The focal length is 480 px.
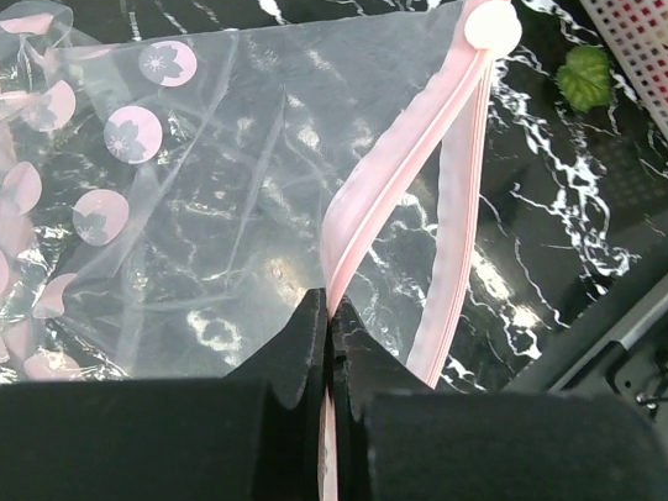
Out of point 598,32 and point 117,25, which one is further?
point 598,32

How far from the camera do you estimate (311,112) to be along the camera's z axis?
351 millimetres

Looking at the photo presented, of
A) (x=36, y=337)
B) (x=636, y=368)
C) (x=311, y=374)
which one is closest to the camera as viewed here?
(x=311, y=374)

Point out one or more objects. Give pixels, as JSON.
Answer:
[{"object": "zipper", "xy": [398, 189]}]

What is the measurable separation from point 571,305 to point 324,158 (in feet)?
0.80

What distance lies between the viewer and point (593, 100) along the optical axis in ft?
1.34

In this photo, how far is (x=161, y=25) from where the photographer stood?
34.6 centimetres

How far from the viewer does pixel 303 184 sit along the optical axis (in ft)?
1.14

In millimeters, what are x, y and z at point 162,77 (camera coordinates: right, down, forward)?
(-121, -123, 337)

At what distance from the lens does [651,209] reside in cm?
42.9

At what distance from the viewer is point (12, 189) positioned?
31.6 cm

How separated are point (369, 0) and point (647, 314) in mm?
360

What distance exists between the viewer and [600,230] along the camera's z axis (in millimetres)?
416

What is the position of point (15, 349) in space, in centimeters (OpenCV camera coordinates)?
(-20.6, 6.4, 31.1)

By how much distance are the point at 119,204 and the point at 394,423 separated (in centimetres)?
33.5

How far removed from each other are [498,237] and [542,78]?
0.483 ft

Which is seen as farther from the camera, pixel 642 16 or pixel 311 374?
pixel 642 16

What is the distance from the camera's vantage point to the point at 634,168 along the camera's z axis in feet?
1.40
